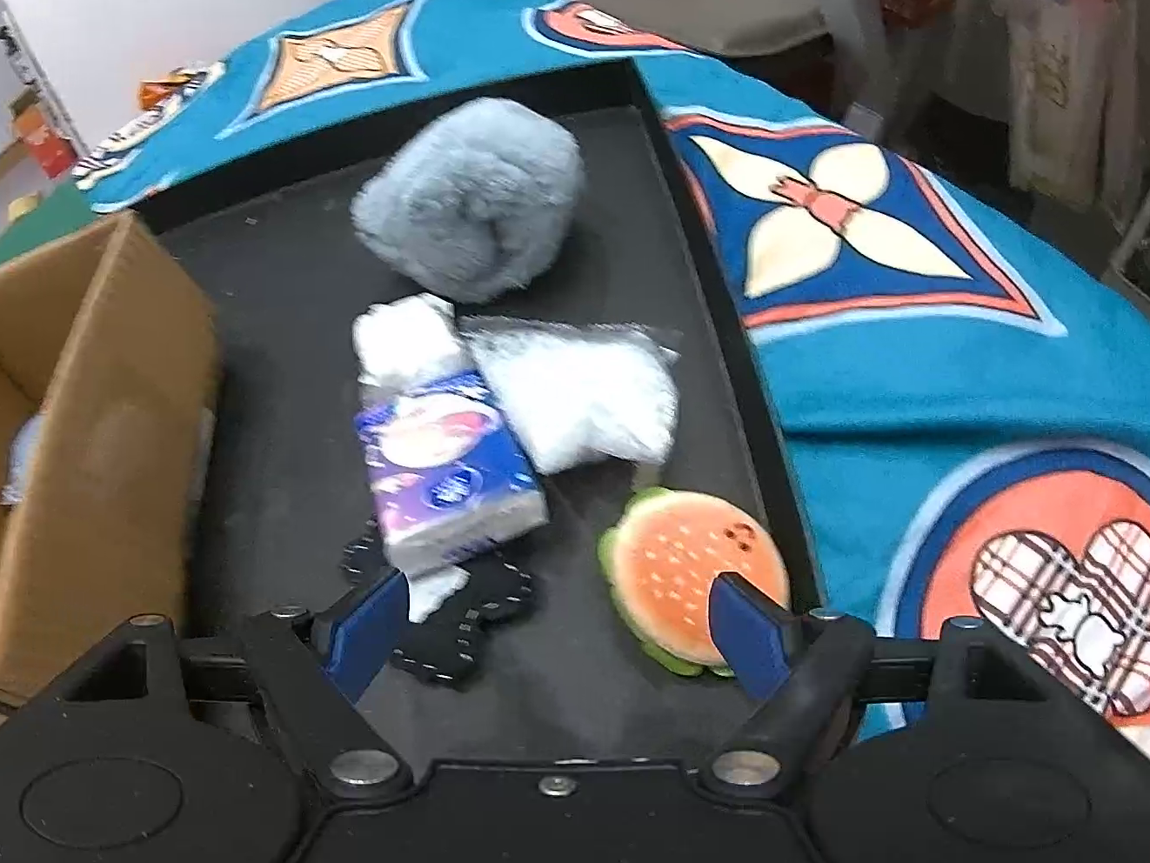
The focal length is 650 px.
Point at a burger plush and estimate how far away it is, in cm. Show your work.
Pixel: (692, 565)
Endpoints: (640, 640), (741, 510)
Size in pixels = sqrt((741 - 640)**2 + (640 - 510)**2) = 165 px
True size ~ 4.6 cm
Depth = focal length * true size / size in pixels = 650 * 4.6 / 165 = 18.1 cm
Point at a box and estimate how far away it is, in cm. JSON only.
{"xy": [113, 434], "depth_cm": 17.8}
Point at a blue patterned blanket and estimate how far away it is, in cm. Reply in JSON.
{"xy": [931, 304], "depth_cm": 23.5}
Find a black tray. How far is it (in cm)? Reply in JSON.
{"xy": [296, 269], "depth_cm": 29.9}
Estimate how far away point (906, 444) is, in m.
0.211
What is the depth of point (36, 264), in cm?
20.4
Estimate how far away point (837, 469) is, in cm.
21.2
